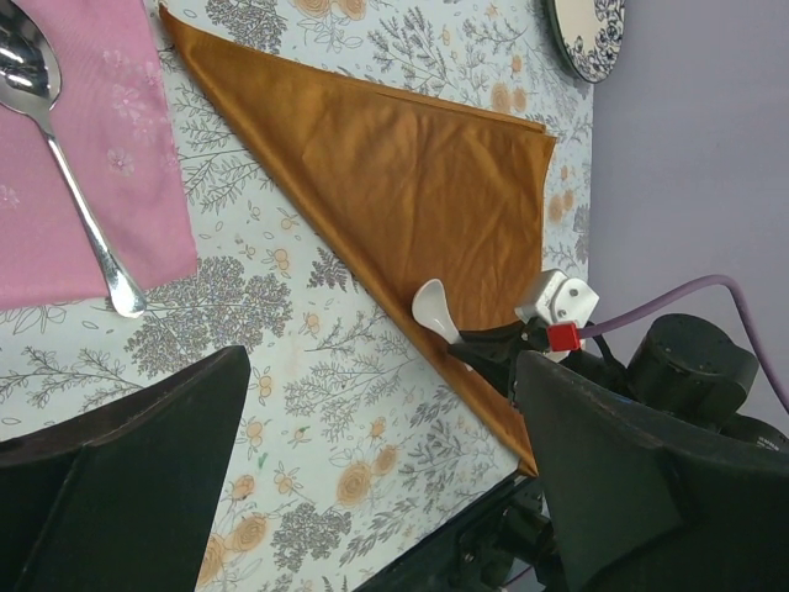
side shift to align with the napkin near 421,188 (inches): right: 1.3
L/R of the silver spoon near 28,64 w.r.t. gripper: left
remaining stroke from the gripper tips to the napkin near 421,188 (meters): 0.295
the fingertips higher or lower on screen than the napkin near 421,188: lower
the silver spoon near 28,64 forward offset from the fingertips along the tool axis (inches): 6.0
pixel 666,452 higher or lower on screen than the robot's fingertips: lower
